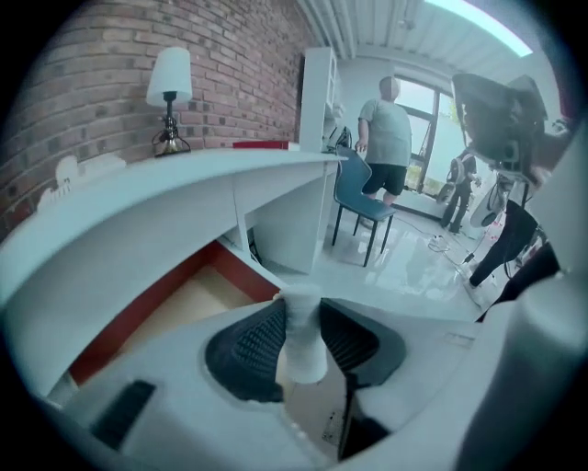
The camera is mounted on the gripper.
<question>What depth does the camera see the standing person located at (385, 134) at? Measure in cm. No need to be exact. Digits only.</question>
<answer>96</answer>
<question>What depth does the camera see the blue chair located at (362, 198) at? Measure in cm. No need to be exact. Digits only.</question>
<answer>112</answer>
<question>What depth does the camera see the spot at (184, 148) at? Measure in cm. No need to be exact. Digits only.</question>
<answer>45</answer>
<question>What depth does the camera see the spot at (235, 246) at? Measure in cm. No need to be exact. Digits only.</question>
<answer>21</answer>
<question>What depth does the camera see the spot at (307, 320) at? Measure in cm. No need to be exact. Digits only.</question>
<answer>10</answer>
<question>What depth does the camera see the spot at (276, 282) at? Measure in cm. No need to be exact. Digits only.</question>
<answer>20</answer>
